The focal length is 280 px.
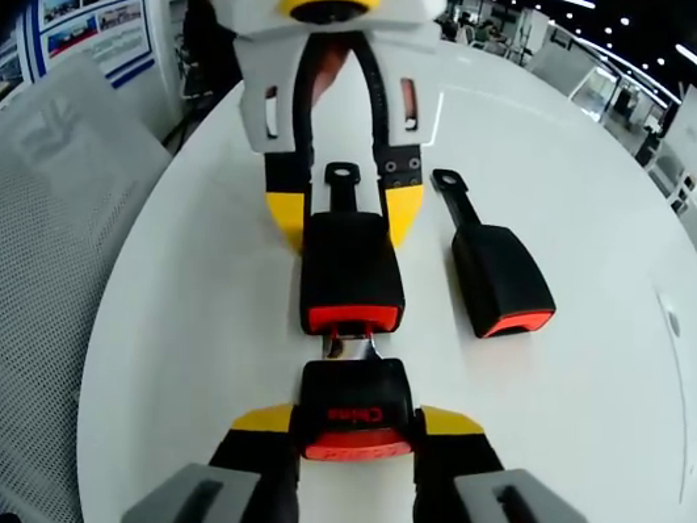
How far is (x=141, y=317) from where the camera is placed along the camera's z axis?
14.5cm

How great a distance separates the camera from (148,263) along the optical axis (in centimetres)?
17.0

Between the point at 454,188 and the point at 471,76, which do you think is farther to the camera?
the point at 471,76

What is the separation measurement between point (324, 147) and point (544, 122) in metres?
0.482

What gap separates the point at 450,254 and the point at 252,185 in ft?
0.545

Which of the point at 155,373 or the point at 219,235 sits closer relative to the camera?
the point at 155,373

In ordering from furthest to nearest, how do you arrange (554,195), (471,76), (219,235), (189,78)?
1. (189,78)
2. (471,76)
3. (554,195)
4. (219,235)

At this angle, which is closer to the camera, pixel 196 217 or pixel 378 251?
pixel 378 251

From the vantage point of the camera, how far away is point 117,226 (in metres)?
0.193

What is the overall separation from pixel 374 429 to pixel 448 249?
5.25 inches

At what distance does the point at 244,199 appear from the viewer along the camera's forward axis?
20.9 cm

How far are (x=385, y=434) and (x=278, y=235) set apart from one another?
0.463 feet

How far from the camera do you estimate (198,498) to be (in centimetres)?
4.1

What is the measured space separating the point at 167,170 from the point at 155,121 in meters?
1.951

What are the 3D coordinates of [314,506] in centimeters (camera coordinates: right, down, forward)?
(-1.6, 11.6, 9.3)

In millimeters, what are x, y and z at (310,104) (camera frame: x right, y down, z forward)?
(-18, -78, 121)

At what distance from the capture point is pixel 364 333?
0.134m

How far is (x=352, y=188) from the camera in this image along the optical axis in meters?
0.212

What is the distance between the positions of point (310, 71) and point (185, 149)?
0.234 metres

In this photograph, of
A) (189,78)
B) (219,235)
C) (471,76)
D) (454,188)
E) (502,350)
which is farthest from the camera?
(189,78)

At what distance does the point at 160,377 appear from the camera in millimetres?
124

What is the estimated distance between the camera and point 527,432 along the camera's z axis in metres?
0.114

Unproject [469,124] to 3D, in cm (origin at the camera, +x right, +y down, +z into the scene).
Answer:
(16.5, -19.2, 32.5)
